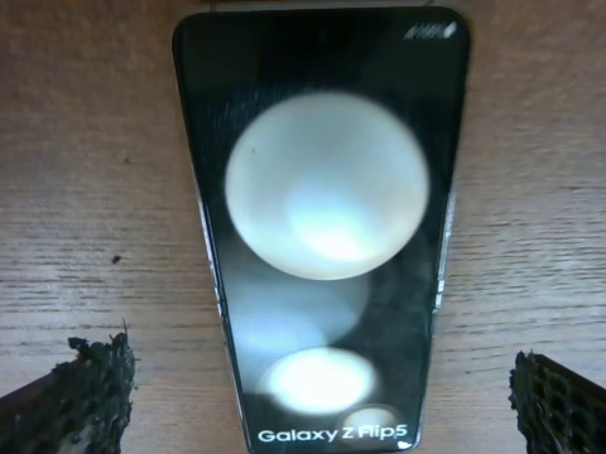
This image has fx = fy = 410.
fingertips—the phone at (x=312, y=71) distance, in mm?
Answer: 74 mm
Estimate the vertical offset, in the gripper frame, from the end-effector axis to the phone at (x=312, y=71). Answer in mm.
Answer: up by 62 mm
